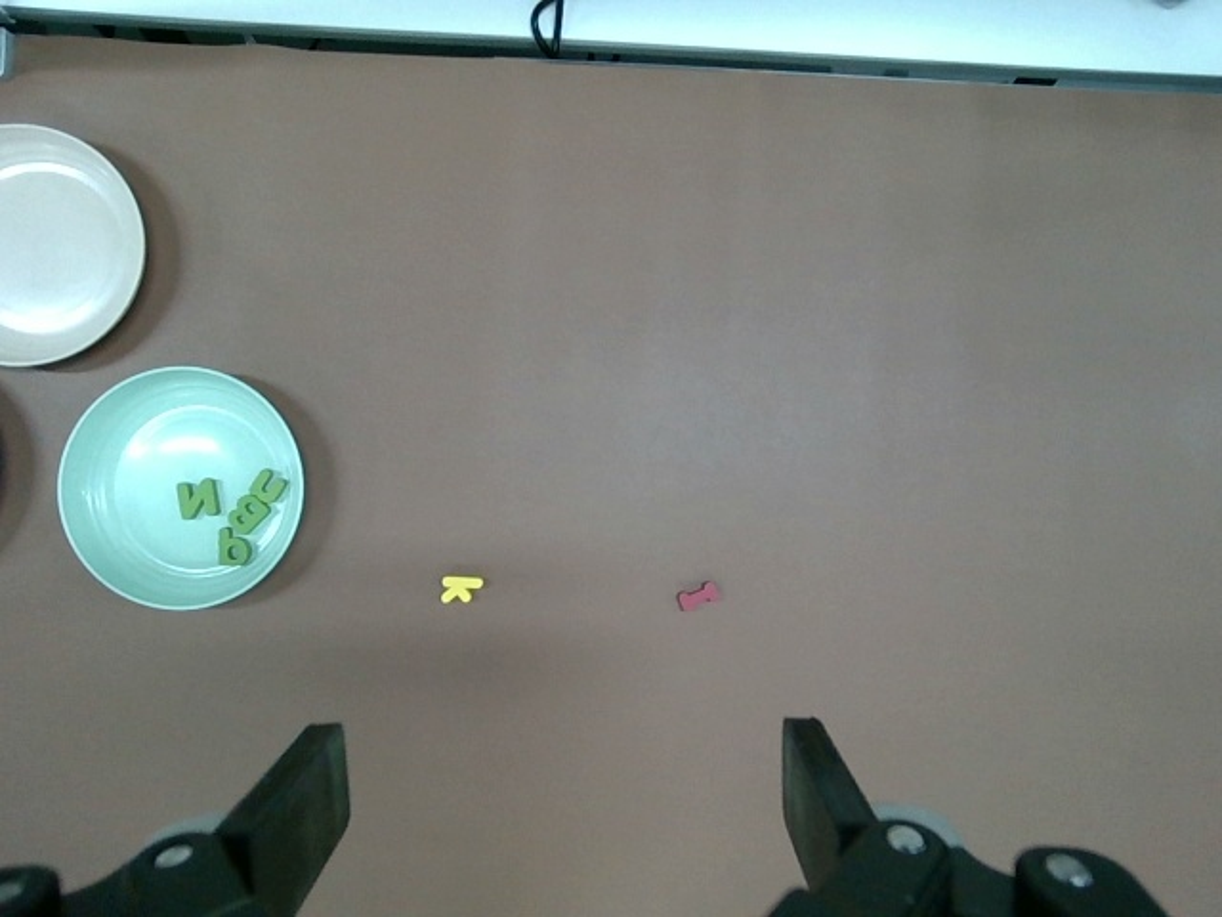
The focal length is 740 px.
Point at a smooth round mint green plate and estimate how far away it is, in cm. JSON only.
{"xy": [172, 425], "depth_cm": 61.6}
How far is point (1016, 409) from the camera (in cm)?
63.7
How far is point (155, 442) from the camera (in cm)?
61.6
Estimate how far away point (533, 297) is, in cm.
63.0
